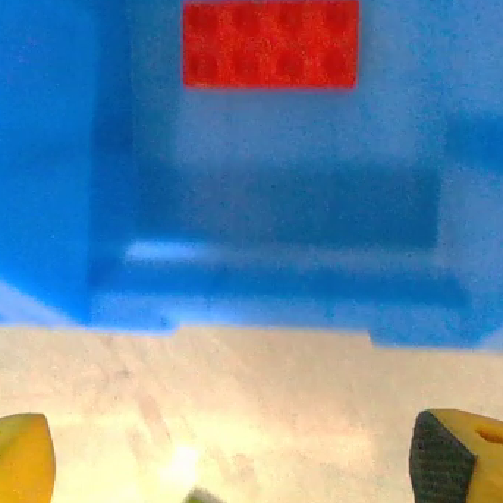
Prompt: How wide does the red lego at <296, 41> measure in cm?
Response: roughly 3 cm

